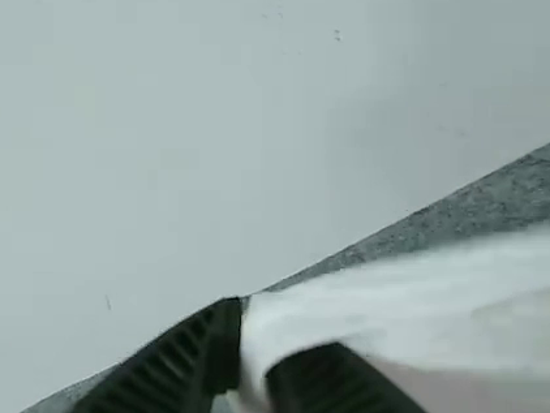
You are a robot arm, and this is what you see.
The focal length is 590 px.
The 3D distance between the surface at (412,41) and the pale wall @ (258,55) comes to 75 mm.
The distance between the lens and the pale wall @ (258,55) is 271 mm.
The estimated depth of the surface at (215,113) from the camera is 288 mm.
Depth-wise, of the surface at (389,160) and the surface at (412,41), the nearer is the surface at (412,41).
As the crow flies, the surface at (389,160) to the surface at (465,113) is 47 mm.
